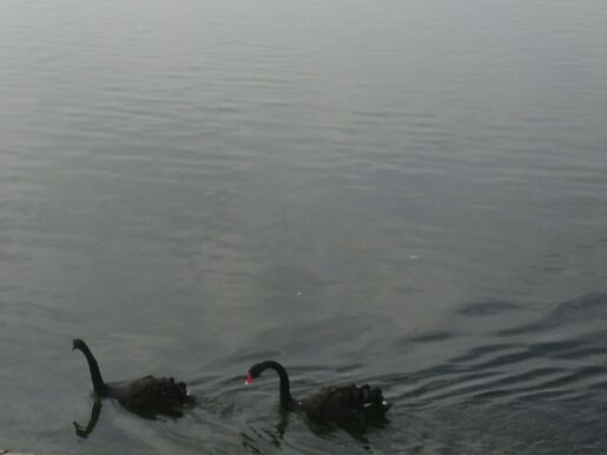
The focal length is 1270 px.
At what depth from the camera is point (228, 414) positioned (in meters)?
13.6

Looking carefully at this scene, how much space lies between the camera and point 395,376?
1416cm

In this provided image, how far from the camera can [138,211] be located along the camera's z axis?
19114 millimetres

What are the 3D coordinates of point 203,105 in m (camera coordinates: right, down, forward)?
(-1.97, -2.39, 24.76)

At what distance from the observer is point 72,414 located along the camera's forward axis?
44.8 ft

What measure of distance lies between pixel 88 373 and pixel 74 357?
440mm

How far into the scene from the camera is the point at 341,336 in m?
15.1

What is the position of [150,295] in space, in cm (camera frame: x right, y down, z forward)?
(-200, 88, 1638)

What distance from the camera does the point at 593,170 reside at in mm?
20594

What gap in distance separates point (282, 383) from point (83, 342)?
230 cm

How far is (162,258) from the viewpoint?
1745 cm

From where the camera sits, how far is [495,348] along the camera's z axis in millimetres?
14659

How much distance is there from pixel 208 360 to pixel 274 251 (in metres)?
3.16

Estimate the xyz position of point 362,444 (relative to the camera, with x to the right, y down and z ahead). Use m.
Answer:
(0.58, 2.19, 12.86)

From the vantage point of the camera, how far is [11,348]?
49.3 ft
